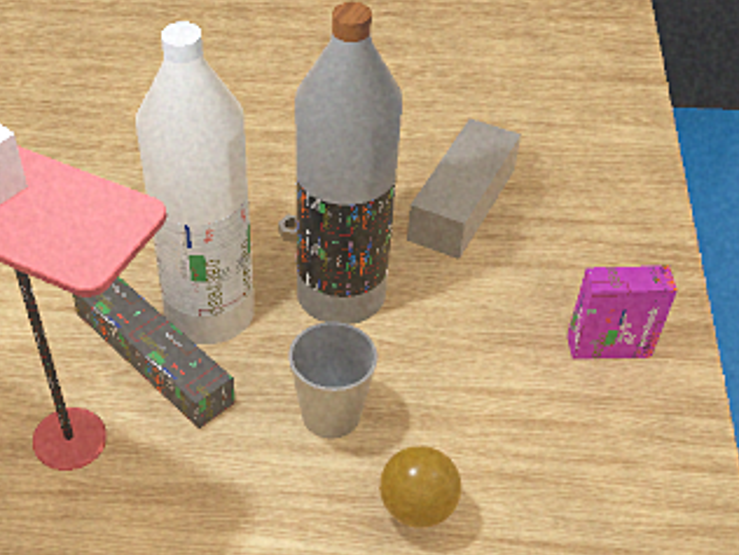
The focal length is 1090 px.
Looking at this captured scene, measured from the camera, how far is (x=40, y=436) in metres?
0.93

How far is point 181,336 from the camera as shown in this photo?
0.98 metres

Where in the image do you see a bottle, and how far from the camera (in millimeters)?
[197,190], 885 millimeters

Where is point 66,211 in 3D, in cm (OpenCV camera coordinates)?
(-20.2, -4.4, 71.8)

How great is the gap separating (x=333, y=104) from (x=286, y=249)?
0.883 ft

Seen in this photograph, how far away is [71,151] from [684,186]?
2.180ft

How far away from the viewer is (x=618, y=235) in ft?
3.77

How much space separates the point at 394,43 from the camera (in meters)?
1.36

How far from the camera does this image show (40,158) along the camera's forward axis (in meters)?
0.75

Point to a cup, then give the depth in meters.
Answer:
[333, 366], 0.967 meters

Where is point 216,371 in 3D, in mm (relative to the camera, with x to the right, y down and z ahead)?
(-135, 82, 953)

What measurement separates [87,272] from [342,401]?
0.961ft

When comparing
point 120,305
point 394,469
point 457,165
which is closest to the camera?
point 394,469

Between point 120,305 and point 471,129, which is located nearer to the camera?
point 120,305

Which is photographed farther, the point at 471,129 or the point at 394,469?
the point at 471,129

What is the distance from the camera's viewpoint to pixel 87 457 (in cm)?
91.9

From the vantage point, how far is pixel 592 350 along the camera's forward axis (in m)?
1.02

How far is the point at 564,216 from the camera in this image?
3.819 ft

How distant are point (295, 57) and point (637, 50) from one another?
0.41m
